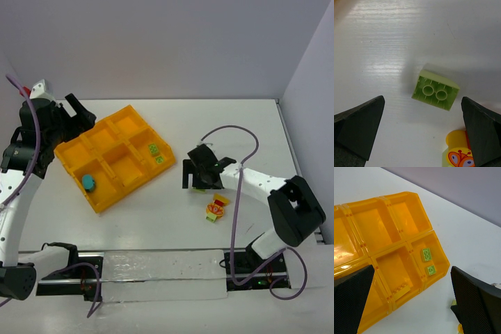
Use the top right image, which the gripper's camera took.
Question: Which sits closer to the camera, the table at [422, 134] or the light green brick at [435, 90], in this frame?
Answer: the light green brick

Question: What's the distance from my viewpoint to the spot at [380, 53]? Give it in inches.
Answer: 6.7 inches

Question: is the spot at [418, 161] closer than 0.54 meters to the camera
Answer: yes

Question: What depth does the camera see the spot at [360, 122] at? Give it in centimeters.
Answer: 10.4 centimeters

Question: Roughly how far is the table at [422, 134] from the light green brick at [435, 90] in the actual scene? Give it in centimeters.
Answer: 8.5 centimeters

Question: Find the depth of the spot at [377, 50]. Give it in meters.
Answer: 0.168 meters

